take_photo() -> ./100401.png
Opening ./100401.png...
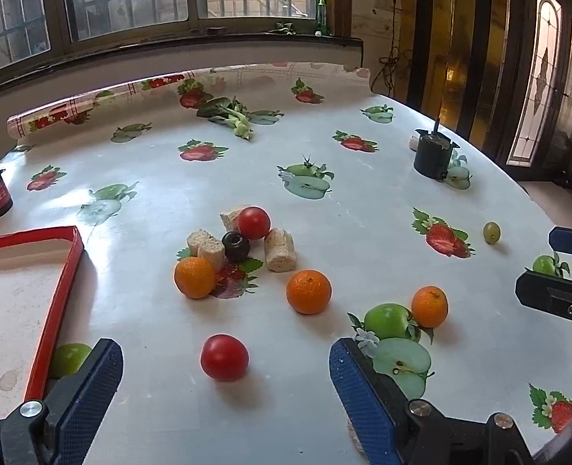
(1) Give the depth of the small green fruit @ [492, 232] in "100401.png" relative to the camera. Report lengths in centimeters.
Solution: 34.8
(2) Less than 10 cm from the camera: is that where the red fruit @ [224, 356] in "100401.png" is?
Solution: No.
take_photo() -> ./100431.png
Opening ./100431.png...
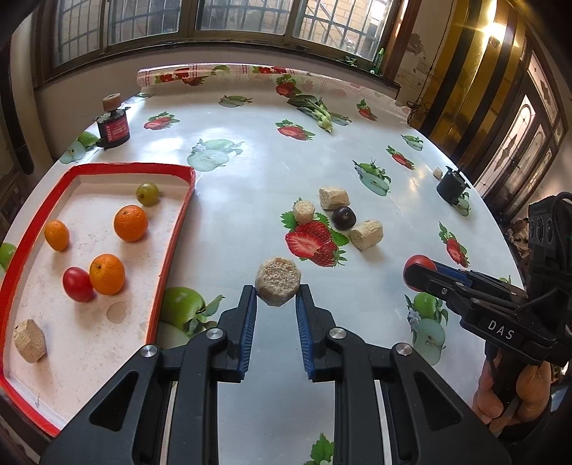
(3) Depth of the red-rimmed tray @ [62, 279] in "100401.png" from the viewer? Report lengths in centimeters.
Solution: 22.4
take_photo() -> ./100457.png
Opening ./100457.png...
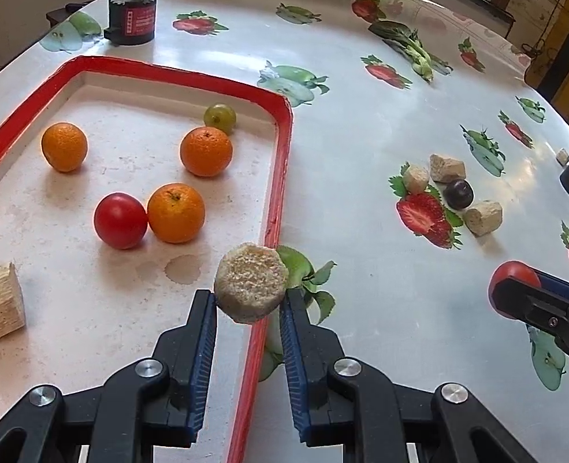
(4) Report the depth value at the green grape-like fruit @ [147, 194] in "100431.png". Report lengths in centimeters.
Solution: 20.7
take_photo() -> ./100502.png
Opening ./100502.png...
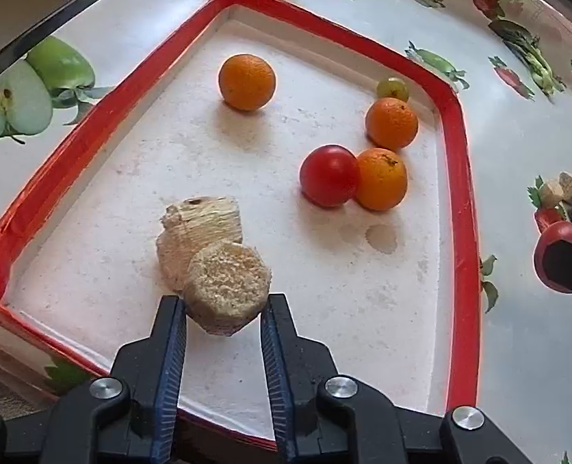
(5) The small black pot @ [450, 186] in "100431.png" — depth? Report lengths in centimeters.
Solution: 35.1
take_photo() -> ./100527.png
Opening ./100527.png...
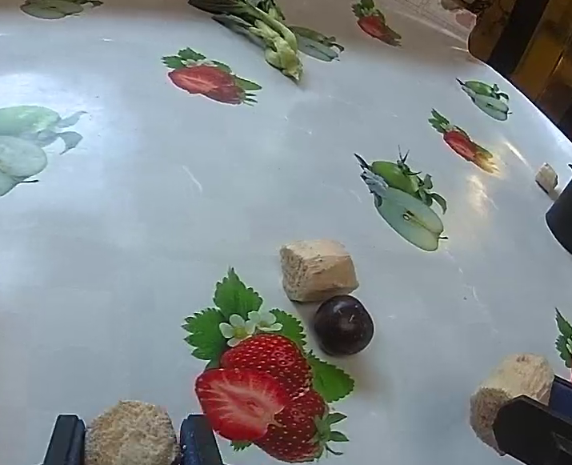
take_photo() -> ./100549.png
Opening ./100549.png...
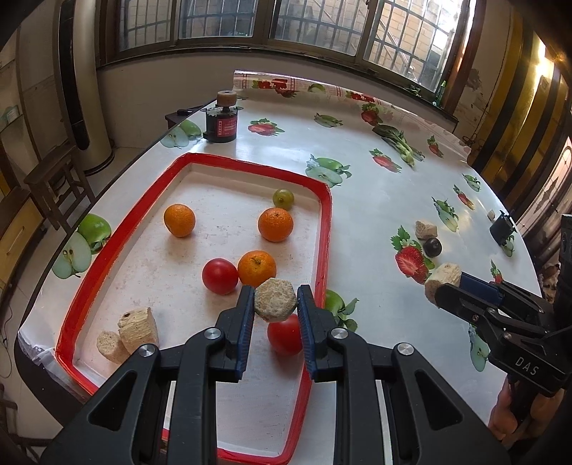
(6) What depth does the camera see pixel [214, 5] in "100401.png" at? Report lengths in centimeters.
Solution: 125.0
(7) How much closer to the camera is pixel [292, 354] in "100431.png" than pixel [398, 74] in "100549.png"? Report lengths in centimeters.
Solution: 80.6
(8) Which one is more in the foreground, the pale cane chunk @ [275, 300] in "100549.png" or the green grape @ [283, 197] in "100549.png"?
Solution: pale cane chunk
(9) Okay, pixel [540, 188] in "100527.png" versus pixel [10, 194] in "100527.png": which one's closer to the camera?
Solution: pixel [10, 194] in "100527.png"
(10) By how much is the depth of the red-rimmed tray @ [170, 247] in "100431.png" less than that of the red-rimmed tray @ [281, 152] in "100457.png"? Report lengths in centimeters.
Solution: 9.4
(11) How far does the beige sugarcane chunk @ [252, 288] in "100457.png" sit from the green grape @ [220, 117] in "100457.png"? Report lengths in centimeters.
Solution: 18.9
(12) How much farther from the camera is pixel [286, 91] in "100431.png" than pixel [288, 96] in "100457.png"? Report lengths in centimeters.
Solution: 18.5
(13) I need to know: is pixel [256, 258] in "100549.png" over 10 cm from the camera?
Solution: Yes.
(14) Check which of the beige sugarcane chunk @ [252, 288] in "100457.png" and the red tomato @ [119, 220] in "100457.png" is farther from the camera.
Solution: red tomato
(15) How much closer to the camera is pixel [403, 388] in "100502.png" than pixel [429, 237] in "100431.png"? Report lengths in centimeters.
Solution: 9.6
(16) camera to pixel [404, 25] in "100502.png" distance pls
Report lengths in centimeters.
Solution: 44.1
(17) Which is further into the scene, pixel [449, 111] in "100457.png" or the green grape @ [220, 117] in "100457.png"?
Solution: pixel [449, 111] in "100457.png"
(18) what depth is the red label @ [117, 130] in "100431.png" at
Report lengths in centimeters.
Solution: 27.3
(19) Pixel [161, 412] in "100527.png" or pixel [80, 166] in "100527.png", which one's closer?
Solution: pixel [161, 412] in "100527.png"
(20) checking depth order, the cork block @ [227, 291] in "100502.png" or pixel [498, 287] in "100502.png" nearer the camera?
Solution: cork block @ [227, 291] in "100502.png"
